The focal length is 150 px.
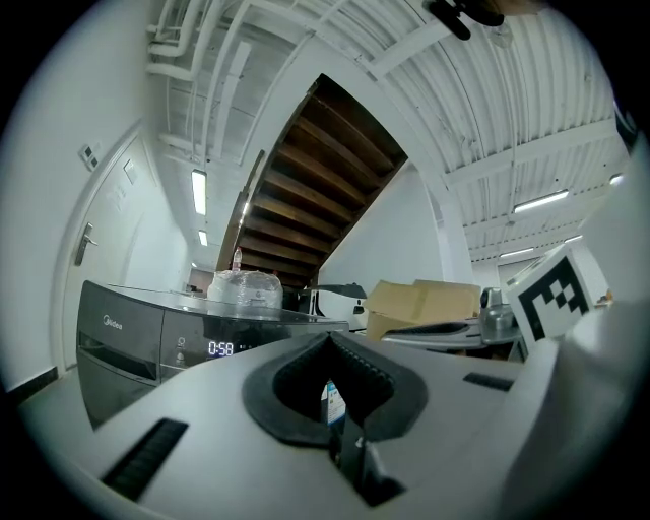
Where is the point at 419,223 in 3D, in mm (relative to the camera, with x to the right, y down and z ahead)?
(936, -340, 1373)

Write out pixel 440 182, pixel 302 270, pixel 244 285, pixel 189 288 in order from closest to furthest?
pixel 244 285
pixel 440 182
pixel 302 270
pixel 189 288

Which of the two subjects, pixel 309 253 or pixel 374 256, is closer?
pixel 374 256

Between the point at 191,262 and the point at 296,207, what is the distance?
13.678 feet

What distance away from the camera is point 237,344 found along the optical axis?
0.21 m

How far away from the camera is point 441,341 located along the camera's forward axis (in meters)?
0.10

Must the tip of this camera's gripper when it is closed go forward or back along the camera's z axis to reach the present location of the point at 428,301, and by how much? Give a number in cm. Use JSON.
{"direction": "forward", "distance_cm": 57.2}

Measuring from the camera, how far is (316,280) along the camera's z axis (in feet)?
8.04

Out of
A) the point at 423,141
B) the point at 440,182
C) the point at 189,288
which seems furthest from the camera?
the point at 189,288

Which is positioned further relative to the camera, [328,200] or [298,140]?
[328,200]

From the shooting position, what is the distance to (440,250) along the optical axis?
1.19 metres

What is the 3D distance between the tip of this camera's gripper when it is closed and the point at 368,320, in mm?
875

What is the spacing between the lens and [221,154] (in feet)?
4.45

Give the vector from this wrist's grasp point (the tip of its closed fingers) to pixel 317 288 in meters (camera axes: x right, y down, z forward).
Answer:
(-0.092, 0.246, 1.346)

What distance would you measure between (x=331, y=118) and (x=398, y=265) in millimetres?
1530

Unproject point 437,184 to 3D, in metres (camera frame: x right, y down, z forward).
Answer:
(1.419, -0.943, 1.596)

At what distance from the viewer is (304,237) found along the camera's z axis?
6.377 ft

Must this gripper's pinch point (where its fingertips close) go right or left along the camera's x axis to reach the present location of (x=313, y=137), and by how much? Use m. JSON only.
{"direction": "left", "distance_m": 0.119}

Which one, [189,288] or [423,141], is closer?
[423,141]

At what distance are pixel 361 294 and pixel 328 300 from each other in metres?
0.33

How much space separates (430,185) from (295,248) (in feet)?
6.52

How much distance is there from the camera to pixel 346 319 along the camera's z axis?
1259mm

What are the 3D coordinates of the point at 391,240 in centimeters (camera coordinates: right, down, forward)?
(71.3, -19.4, 158.9)

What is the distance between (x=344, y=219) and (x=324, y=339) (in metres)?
1.88

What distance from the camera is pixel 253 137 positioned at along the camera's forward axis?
122.4cm

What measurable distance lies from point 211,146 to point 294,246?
156.9 centimetres

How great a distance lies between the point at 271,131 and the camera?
1.17m
